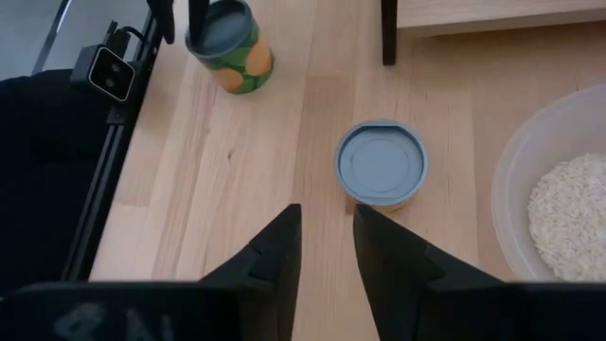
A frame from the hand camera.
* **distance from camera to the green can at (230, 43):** 25.7 centimeters
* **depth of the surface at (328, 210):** 24.9 centimeters
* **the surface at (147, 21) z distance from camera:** 37.3 centimeters
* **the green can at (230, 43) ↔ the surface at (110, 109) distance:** 17.7 centimeters
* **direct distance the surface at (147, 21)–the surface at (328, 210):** 32.3 centimeters
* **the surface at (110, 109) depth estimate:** 34.0 centimeters
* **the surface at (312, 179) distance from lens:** 26.0 centimeters
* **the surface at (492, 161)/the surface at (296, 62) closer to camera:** The surface at (492, 161)
